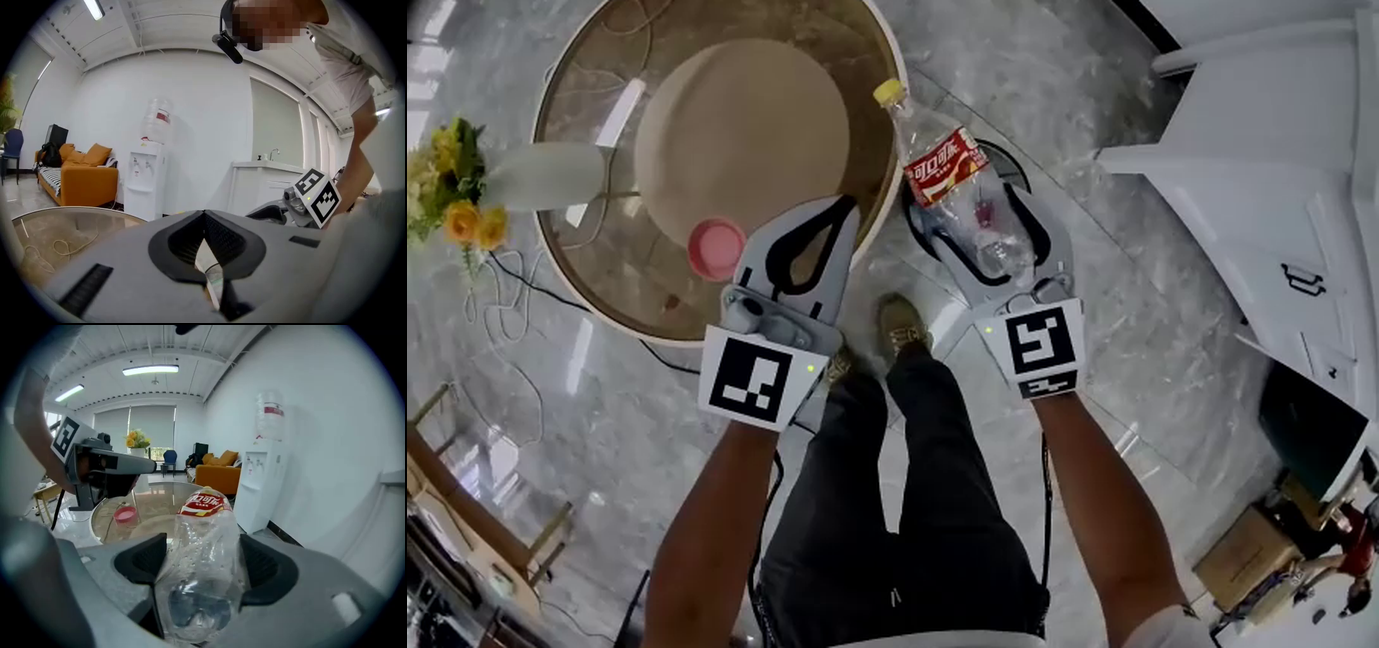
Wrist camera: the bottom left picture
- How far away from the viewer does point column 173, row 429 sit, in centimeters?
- Point column 173, row 429 sits about 317.6 cm away.
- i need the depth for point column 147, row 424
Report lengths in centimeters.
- It's about 284.0 cm away.
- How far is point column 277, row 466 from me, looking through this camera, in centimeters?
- Looks like 64.0 cm.
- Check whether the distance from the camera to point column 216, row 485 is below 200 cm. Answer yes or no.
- yes
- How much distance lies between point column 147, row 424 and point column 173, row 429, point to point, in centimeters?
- Approximately 97.4 cm.
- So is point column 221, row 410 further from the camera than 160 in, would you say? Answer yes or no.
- no
